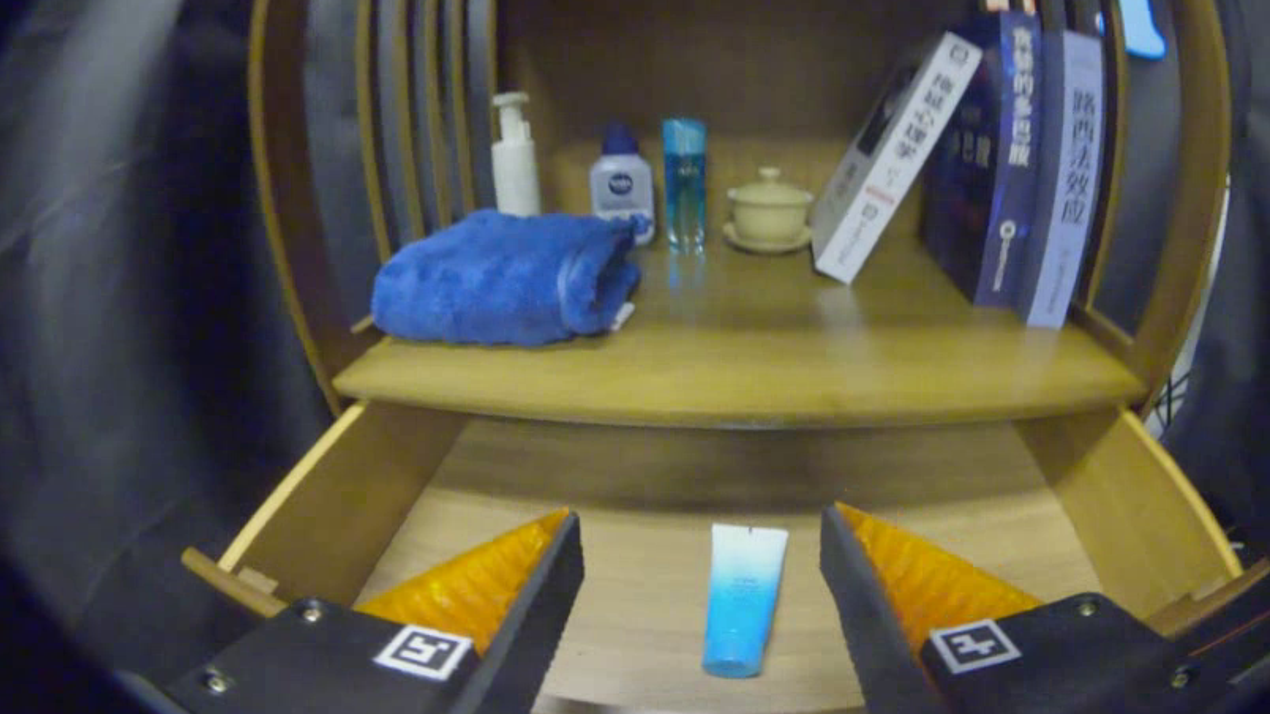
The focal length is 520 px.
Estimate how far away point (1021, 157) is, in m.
0.31
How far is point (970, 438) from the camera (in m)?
0.39
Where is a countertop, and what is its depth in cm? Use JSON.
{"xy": [760, 356], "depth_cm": 30.8}
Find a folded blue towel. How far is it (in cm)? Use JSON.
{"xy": [506, 278], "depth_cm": 29.5}
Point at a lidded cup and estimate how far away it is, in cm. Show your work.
Pixel: (770, 207)
Opposite edges: (730, 208), (809, 214)
Size in the image = √((809 - 730)² + (214 - 208)²) = 79 px
Physical size ≈ 7.2 cm
Distance from the camera = focal length × physical size / size in the image = 520 × 7.2 / 79 = 47.4 cm
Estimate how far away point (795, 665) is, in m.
0.22
